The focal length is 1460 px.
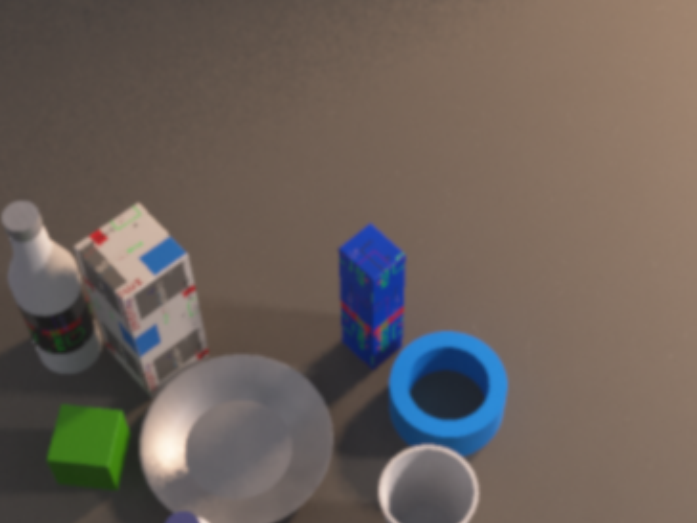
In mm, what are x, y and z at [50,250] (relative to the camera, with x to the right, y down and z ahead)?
(-254, -10, 1264)

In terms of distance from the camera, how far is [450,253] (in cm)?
146.8

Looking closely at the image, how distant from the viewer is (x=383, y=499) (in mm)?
1230

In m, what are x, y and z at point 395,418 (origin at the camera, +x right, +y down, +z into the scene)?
(0.043, 0.146, 1.351)

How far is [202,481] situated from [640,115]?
61.0 centimetres

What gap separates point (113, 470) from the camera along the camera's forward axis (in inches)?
51.84

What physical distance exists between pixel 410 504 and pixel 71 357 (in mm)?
346

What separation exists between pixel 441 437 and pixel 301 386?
14.6 cm

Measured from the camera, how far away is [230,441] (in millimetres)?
1361

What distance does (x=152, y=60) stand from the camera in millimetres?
1599

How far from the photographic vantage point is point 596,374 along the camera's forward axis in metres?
1.395

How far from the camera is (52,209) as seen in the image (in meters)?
1.501

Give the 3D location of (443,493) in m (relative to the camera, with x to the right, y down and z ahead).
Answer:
(0.085, 0.207, 1.298)

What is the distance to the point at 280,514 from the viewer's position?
1304 millimetres

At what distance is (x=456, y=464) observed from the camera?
1.249 m
